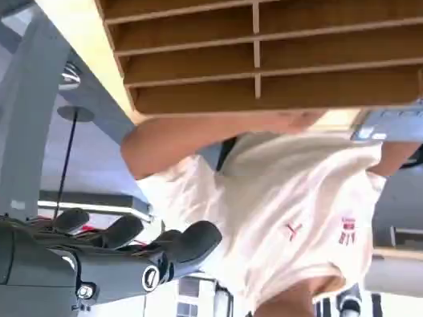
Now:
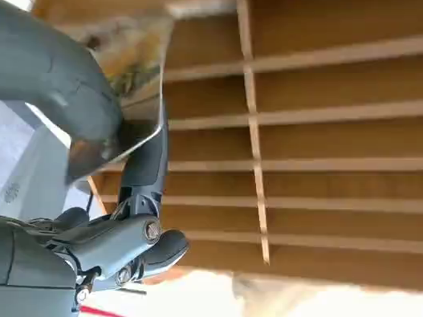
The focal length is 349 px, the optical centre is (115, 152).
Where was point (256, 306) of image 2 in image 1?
[236, 193]
